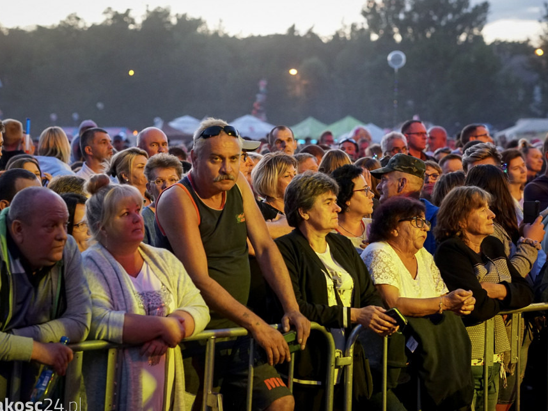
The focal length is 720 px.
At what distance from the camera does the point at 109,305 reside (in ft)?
11.1

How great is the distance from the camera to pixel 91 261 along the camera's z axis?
3490mm

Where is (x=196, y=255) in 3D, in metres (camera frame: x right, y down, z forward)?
(-0.40, 0.26, 3.78)

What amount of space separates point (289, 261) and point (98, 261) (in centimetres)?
121

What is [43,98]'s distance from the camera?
228 feet

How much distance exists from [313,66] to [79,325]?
72.9m

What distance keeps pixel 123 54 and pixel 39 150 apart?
216 feet

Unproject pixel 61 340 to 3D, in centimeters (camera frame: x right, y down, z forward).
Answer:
(-94, 59, 319)

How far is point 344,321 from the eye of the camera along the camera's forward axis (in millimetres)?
4083

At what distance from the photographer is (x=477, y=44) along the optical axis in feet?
229

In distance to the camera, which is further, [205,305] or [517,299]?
[517,299]

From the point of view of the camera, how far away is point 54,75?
70.4 meters

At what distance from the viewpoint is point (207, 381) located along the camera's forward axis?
375 cm

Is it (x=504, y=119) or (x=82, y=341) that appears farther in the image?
(x=504, y=119)

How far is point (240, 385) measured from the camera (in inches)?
158

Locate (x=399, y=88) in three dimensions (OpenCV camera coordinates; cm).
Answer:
(1110, -1036, 6418)

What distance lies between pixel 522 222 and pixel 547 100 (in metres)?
59.4

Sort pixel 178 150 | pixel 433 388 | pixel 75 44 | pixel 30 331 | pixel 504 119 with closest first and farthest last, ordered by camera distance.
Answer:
pixel 30 331
pixel 433 388
pixel 178 150
pixel 504 119
pixel 75 44

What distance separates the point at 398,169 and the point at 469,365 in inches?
82.0

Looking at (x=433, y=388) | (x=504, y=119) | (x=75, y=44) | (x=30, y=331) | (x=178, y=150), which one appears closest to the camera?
(x=30, y=331)

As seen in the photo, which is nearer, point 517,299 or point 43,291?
point 43,291

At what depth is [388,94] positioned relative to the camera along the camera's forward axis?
6637cm

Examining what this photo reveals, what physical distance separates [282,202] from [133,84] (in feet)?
219
